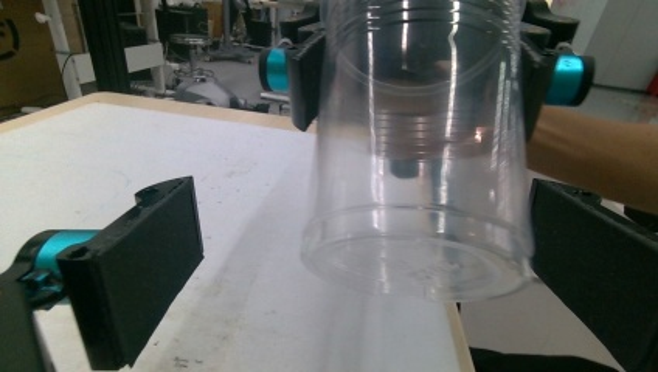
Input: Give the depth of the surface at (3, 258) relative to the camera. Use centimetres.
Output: Around 23.9 centimetres.
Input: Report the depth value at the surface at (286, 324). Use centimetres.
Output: Around 22.1 centimetres.
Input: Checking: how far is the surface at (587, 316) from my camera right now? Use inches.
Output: I'd say 2.9 inches.
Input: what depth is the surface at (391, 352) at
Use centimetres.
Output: Roughly 21.2 centimetres.
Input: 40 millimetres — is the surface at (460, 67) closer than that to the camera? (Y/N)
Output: N
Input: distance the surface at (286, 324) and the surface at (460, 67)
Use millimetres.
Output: Estimated: 190 millimetres.
